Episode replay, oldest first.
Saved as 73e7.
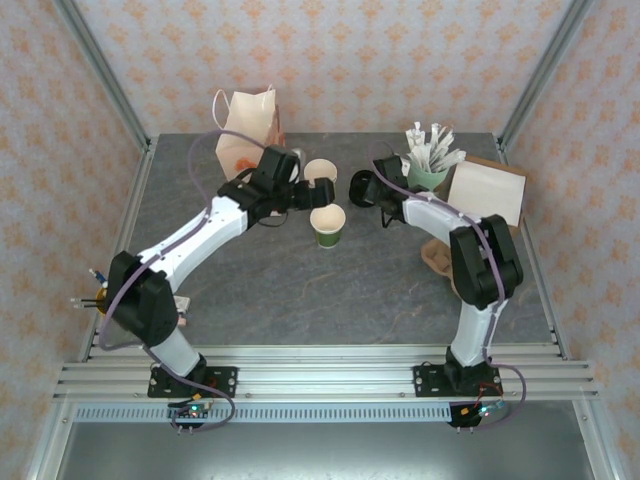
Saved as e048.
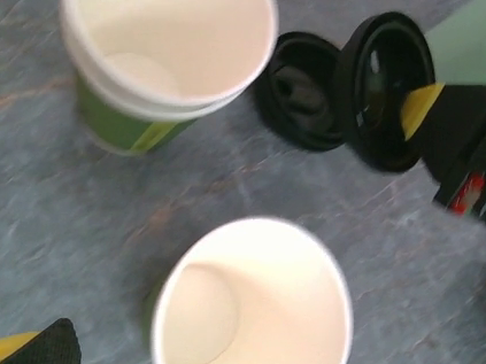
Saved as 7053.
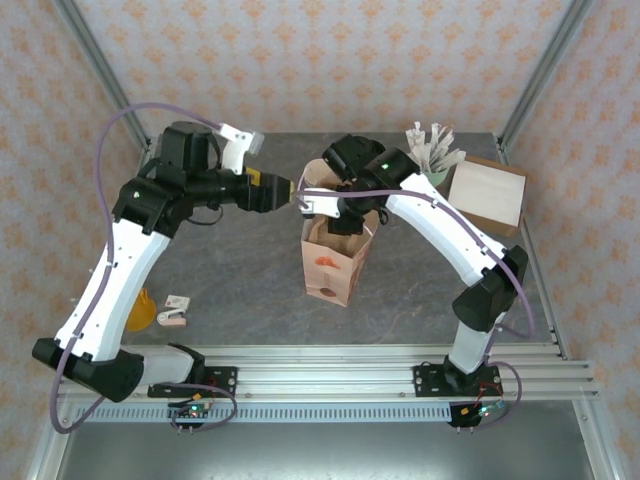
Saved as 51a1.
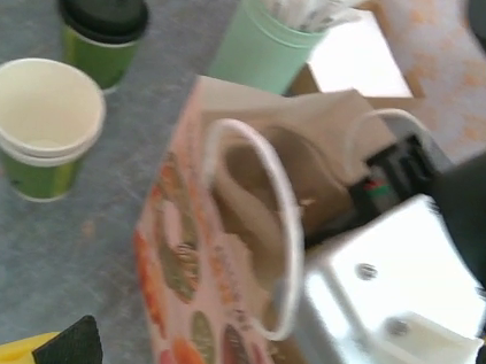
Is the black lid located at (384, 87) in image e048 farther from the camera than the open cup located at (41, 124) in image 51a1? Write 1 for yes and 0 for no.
0

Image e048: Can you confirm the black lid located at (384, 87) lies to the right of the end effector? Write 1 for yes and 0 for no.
1

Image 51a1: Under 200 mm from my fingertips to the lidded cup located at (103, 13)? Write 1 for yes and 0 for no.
0

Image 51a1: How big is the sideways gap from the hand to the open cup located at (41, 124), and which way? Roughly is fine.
230 mm left

